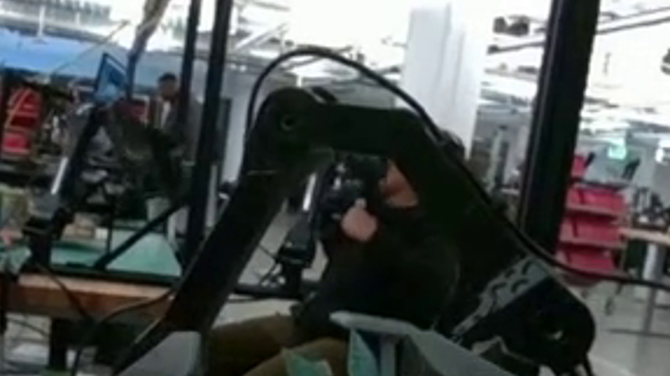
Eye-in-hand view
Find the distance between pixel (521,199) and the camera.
78 cm
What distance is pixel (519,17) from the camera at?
507 cm
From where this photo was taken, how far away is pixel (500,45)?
516 cm
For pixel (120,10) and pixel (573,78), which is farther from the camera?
pixel (120,10)
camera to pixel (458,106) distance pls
508 cm
